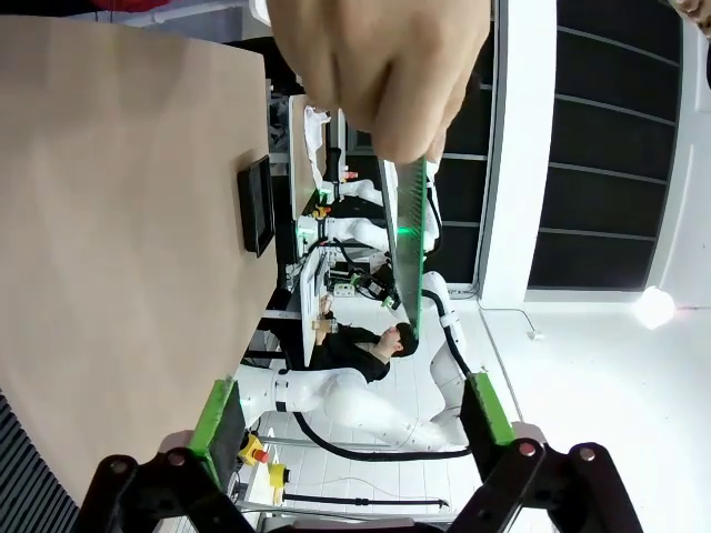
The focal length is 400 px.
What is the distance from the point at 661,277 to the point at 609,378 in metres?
2.252

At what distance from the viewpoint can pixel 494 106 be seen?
4162 millimetres

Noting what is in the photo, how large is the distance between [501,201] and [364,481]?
130.60 inches

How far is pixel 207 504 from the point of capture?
3.05 inches

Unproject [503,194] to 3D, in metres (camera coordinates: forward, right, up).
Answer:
(4.361, 1.711, 0.894)

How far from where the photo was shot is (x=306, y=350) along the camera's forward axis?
7.516 ft

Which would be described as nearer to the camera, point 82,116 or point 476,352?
point 82,116

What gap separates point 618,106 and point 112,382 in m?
5.441

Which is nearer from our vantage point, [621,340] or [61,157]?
[61,157]

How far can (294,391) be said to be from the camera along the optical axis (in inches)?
39.67

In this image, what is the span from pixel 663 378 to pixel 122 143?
16.641ft

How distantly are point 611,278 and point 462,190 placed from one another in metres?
2.662

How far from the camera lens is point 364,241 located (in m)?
2.043

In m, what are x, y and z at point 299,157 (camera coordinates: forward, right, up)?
(1.916, -0.274, 0.569)

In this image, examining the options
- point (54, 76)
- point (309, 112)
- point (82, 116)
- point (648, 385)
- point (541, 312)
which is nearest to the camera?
point (54, 76)

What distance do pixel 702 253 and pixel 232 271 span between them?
5.552 metres

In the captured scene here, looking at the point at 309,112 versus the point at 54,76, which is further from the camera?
the point at 309,112

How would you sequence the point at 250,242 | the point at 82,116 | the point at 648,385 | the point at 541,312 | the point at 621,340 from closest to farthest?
the point at 82,116 → the point at 250,242 → the point at 648,385 → the point at 621,340 → the point at 541,312

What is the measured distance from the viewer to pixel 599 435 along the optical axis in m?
3.013

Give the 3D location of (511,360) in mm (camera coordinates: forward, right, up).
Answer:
(4093, 1704, -955)

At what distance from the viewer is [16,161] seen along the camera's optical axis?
0.209 metres

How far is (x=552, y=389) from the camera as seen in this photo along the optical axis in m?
3.634

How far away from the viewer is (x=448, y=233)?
197.46 inches
